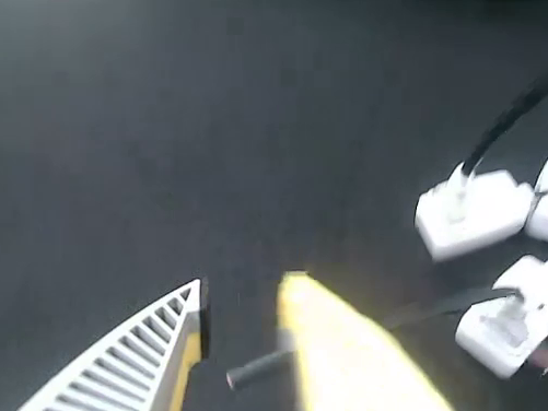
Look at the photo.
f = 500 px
**For this image, determine the depth of the surface at [329, 51]. Answer in a sentence.**
That's 37.4cm.

**Depth check: is the surface at [422, 3] in front of the surface at [323, 212] from the camera's point of view? Write 1 for yes and 0 for no.**
0

**Depth estimate for the surface at [72, 355], please. Tell me briefly.**
Estimated at 23.7cm.

**i need the depth for the surface at [468, 402]
Answer in a sentence.**
It's about 23.0cm away.

**I need to know if the surface at [181, 269] is closer than 60cm to the camera. Write 1 for yes and 0 for no.**
1

**From the camera's point of view, is the surface at [177, 12] more than 21cm away? Write 1 for yes and 0 for no.**
1

**From the surface at [177, 12], how far is the surface at [329, 51]? Tell me briefly.**
Somewhere around 13.2cm.

